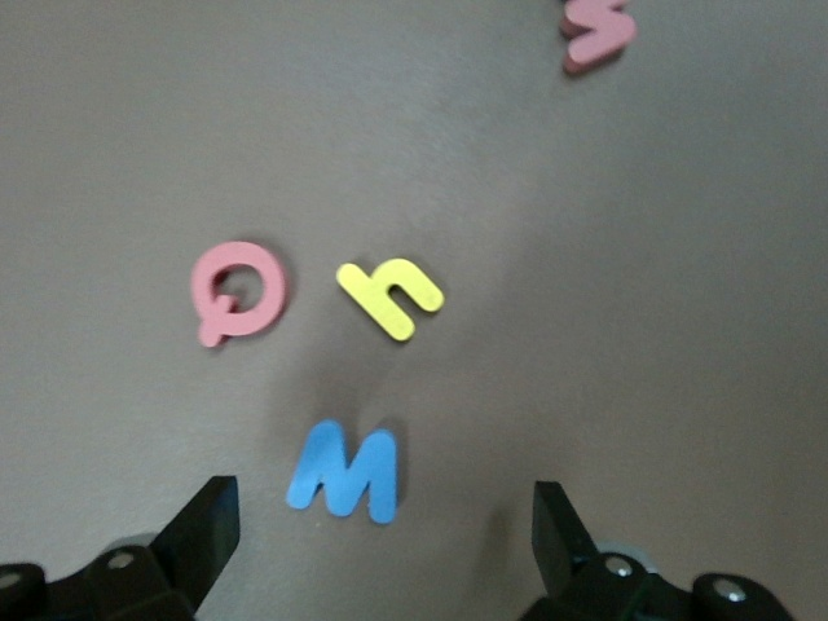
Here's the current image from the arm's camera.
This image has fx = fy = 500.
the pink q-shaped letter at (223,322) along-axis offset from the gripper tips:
0.5 inches
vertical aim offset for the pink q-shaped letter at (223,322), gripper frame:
up by 2.3 inches
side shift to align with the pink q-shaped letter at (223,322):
left by 2.2 inches
